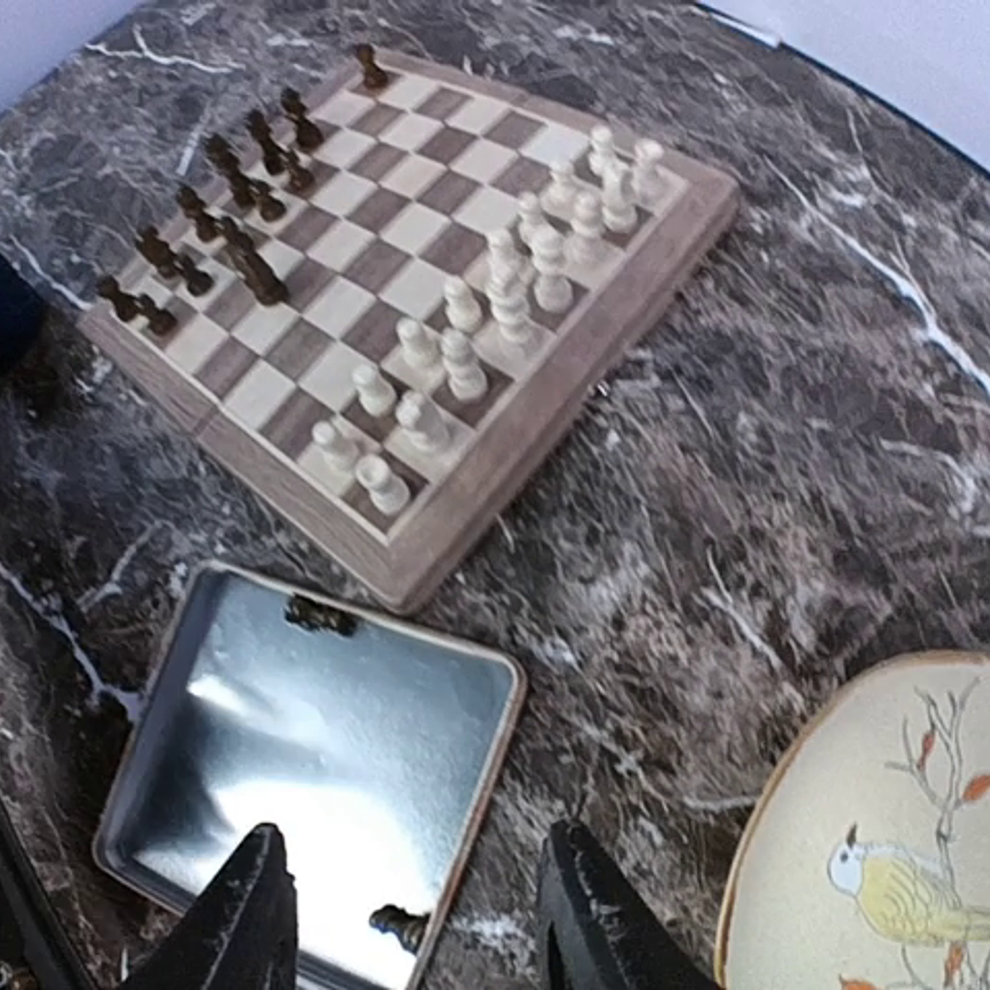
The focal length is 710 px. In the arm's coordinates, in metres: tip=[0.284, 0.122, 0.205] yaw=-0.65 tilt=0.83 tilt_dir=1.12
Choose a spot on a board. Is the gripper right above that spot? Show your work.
Board: at (425, 159)
Where the gripper would land: (521, 788)
Offset right in the picture ≈ -0.033 m
Offset up in the picture ≈ 0.336 m
Picture right, in the arm's axes = (cos(yaw), sin(yaw)) = (cos(-0.65), sin(-0.65)) = (0.796, -0.605)
Picture up, in the arm's axes = (-sin(yaw), cos(yaw)) = (0.605, 0.796)
Move = offset right × picture right + offset up × picture up = -0.033 × (0.796, -0.605) + 0.336 × (0.605, 0.796) = (0.177, 0.287) m
Goal = tip + move = (0.284, 0.122) + (0.177, 0.287) = (0.461, 0.409) m
Length of the move = √(0.177² + 0.287²) = 0.337 m
Lined up (within 0.02 m)? 0.337 ≥ 0.02, so no
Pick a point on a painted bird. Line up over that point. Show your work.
Painted bird: at (902, 892)
Where the gripper would land: (521, 788)
Offset right in the picture ≈ 0.162 m
Offset up in the picture ≈ -0.061 m
Picture right, in the arm's axes = (cos(yaw), sin(yaw)) = (cos(-0.65), sin(-0.65)) = (0.796, -0.605)
Picture up, in the arm's axes = (-sin(yaw), cos(yaw)) = (0.605, 0.796)
Move = offset right × picture right + offset up × picture up = 0.162 × (0.796, -0.605) + (-0.061) × (0.605, 0.796) = (0.092, -0.147) m
Goal = tip + move = (0.284, 0.122) + (0.092, -0.147) = (0.376, -0.025) m
Length of the move = √(0.092² + (-0.147)²) = 0.173 m
Lined up to begin with (within 0.02 m)? 0.173 ≥ 0.02, so no
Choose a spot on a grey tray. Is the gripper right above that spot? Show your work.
Grey tray: at (361, 741)
Where the gripper would land: (521, 788)
Offset right in the picture ≈ -0.071 m
Offset up in the picture ≈ 0.022 m
Picture right, in the arm's axes = (cos(yaw), sin(yaw)) = (cos(-0.65), sin(-0.65)) = (0.796, -0.605)
Picture up, in the arm's axes = (-sin(yaw), cos(yaw)) = (0.605, 0.796)
Move = offset right × picture right + offset up × picture up = -0.071 × (0.796, -0.605) + 0.022 × (0.605, 0.796) = (-0.043, 0.060) m
Goal = tip + move = (0.284, 0.122) + (-0.043, 0.060) = (0.241, 0.182) m
Length of the move = √((-0.043)² + 0.060²) = 0.074 m
Lined up (within 0.02 m)? 0.074 ≥ 0.02, so no
